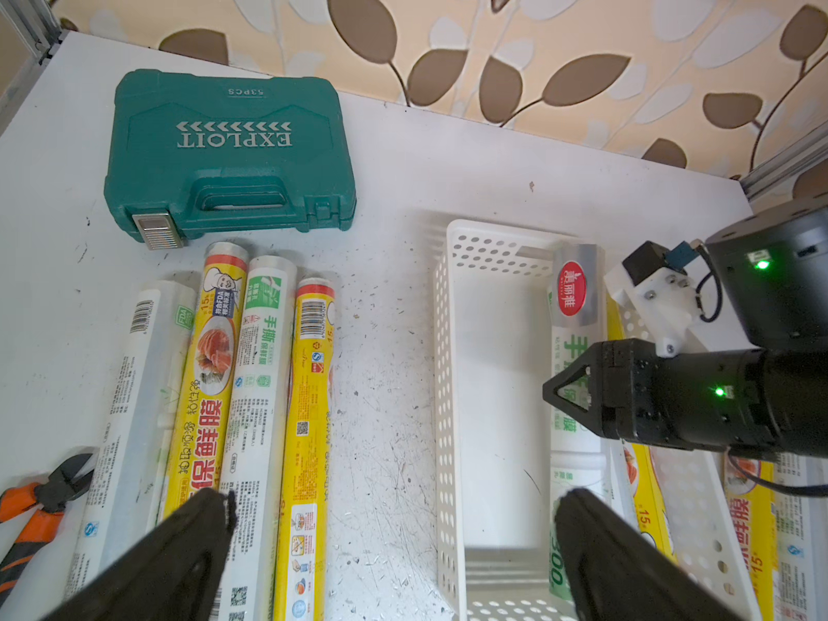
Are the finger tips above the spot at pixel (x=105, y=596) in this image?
Yes.
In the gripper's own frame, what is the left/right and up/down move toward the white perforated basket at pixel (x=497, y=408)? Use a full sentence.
The sideways and vertical offset from the gripper's axis to the white perforated basket at pixel (x=497, y=408) is 114 millimeters right and 176 millimeters down.
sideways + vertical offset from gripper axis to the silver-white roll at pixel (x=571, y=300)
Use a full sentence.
To line the gripper up with the silver-white roll at pixel (x=571, y=300) in its own frame, it should move 164 millimeters right and 51 millimeters down.
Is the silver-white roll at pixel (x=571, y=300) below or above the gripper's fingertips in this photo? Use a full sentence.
The silver-white roll at pixel (x=571, y=300) appears above the gripper's fingertips in the photo.
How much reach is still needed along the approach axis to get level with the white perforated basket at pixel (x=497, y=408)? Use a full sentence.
The white perforated basket at pixel (x=497, y=408) lies ahead of the gripper tips, along the gripper axis, by 234 millimeters.
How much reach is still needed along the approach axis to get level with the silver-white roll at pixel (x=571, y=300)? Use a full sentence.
The silver-white roll at pixel (x=571, y=300) lies ahead of the gripper tips, along the gripper axis, by 230 millimeters.
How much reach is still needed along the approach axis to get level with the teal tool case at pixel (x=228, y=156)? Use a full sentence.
The teal tool case at pixel (x=228, y=156) lies ahead of the gripper tips, along the gripper axis, by 338 millimeters.
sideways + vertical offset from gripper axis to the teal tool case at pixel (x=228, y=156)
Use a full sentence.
The in-plane displacement from the gripper axis to the teal tool case at pixel (x=228, y=156) amounts to 177 millimeters left and 58 millimeters up.
